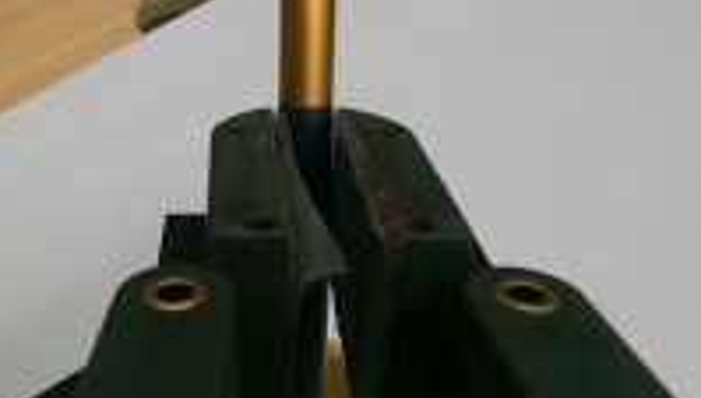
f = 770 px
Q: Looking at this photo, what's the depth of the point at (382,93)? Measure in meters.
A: It's roughly 0.300 m from the lens.
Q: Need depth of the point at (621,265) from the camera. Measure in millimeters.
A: Approximately 274 mm.
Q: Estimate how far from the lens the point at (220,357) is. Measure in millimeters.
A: Somewhere near 65 mm.
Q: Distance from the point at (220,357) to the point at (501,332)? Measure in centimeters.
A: About 2.5 cm, straight-line.
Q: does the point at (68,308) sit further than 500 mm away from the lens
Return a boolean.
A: False
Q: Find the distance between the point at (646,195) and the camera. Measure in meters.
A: Depth: 0.295 m.
